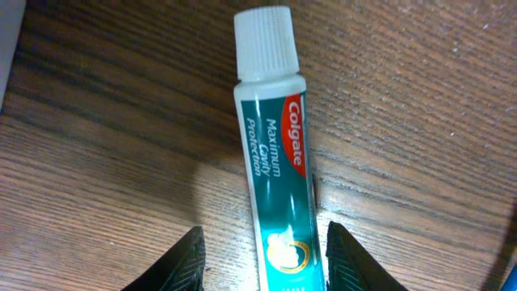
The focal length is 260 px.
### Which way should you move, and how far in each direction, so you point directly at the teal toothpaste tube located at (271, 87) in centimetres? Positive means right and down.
(0, -6)

